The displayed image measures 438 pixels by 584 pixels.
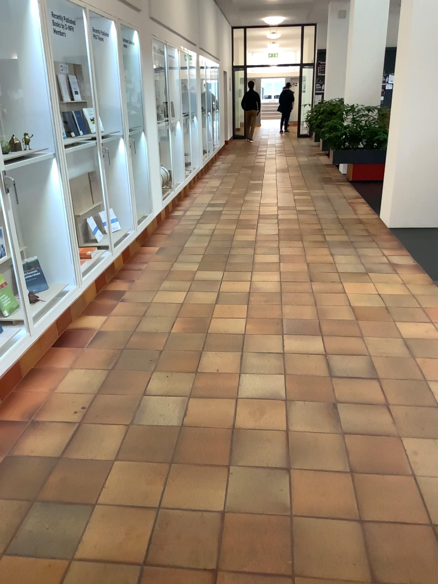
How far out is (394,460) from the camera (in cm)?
207

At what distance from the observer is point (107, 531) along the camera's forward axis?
5.80 feet

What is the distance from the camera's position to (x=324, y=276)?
4.18 m

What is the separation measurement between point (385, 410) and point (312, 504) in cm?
74

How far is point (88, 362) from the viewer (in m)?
2.91

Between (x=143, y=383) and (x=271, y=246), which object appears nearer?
(x=143, y=383)

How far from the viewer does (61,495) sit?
76.3 inches

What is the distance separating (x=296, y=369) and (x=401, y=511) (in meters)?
1.06

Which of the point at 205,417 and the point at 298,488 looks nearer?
the point at 298,488

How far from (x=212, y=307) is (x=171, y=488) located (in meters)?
1.81

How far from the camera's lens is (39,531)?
178 cm

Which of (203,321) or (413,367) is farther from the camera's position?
(203,321)

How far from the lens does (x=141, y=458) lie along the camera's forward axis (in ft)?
6.98

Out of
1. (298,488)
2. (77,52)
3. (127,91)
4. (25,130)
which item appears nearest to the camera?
(298,488)

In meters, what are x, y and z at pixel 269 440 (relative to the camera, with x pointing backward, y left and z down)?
(-2.22, -0.23, 0.71)

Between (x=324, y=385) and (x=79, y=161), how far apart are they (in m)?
3.16

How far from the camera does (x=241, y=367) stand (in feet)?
9.30

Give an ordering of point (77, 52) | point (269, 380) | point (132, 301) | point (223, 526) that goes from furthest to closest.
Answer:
1. point (77, 52)
2. point (132, 301)
3. point (269, 380)
4. point (223, 526)

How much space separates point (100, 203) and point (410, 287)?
9.92 feet

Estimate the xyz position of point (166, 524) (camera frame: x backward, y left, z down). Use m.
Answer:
(-1.79, 0.19, 0.88)

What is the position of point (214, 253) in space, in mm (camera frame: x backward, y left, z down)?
(-4824, 36, -321)

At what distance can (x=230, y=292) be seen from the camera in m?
3.92

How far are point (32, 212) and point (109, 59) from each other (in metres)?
2.26
